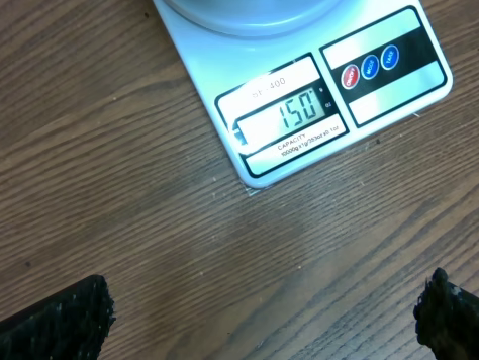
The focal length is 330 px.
How much approach distance remains between the fingertips and the scale at <314, 68>? Tell me briefly.
Something like 144 millimeters.
How far must the arm move sideways so the gripper is aligned with the scale at <314, 68>? Tell me briefly.
27 millimeters right, more or less.
